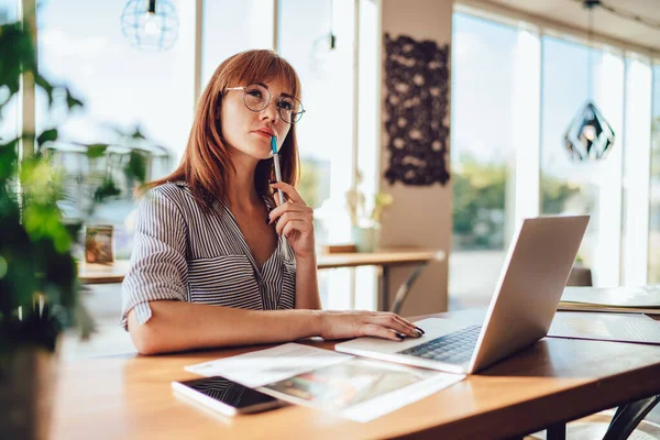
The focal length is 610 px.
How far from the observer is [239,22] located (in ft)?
11.9

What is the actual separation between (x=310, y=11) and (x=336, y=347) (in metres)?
3.33

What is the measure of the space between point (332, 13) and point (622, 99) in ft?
12.1

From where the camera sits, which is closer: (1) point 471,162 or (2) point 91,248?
(2) point 91,248

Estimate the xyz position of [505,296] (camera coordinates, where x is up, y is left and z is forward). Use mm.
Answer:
(-113, -259, 896)

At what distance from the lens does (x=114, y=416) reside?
727 millimetres

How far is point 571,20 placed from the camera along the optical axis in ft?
18.4

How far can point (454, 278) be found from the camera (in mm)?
5023

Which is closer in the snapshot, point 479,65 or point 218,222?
point 218,222

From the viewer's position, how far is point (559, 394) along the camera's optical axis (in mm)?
854

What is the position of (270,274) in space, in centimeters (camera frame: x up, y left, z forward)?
(-14, 15, 156)

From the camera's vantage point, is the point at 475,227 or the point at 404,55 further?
the point at 475,227

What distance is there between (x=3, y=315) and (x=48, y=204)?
0.09 meters

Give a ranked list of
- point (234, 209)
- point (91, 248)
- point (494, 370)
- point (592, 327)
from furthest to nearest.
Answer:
point (91, 248) > point (234, 209) > point (592, 327) > point (494, 370)

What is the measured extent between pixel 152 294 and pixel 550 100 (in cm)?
531

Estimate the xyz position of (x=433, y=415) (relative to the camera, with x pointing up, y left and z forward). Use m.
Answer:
(-0.24, -0.13, 0.73)

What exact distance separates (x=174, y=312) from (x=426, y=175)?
353 centimetres

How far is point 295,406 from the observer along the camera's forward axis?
30.0 inches

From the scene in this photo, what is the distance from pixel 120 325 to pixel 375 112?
127 inches

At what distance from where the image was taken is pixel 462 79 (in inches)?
197

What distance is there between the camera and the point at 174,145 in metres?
3.45

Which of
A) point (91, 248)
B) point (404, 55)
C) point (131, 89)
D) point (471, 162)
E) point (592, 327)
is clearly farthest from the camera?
point (471, 162)

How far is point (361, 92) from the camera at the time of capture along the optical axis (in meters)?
4.23
